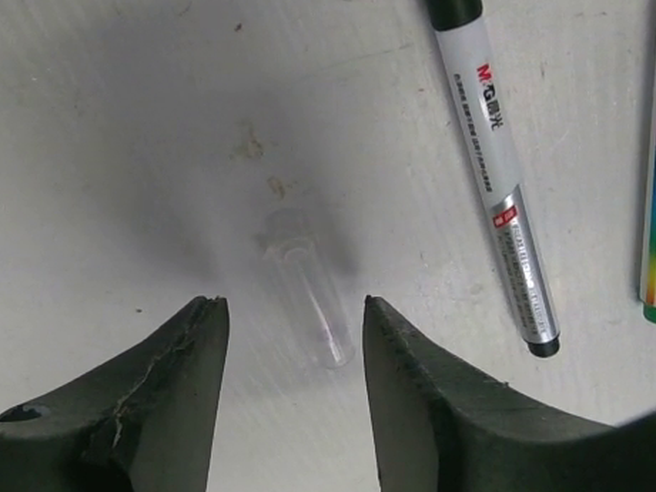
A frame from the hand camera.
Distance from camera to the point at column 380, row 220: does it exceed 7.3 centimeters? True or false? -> true
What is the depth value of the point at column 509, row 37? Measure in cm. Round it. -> 13 centimeters
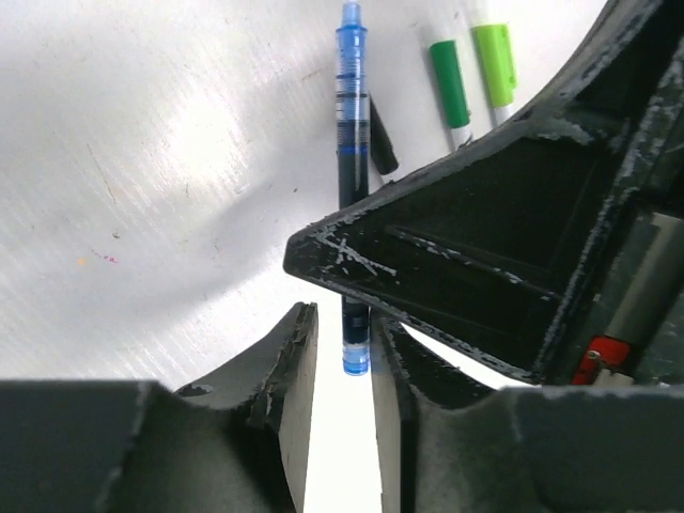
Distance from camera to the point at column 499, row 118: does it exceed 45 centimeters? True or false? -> false
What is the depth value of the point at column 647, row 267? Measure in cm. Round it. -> 9 centimeters
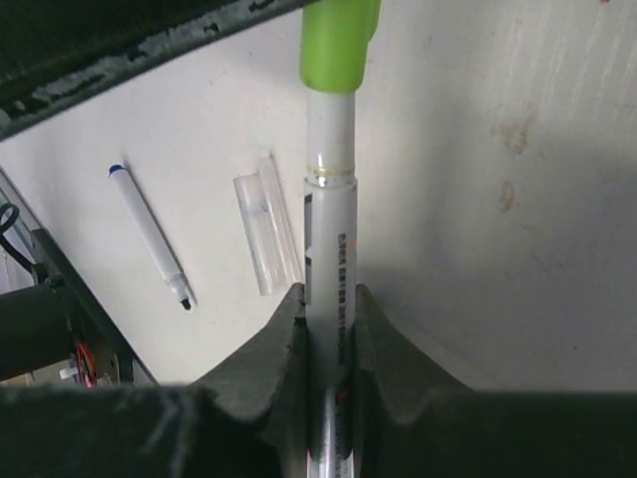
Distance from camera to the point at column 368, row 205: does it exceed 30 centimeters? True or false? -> false
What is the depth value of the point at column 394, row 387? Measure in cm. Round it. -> 8 centimeters
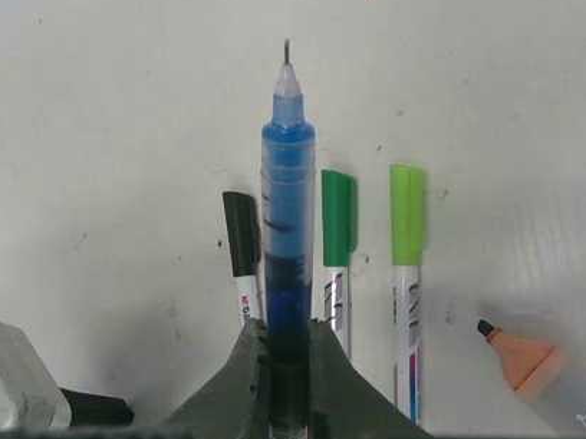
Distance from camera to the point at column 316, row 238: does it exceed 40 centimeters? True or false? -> false
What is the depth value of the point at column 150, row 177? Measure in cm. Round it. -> 31 centimeters
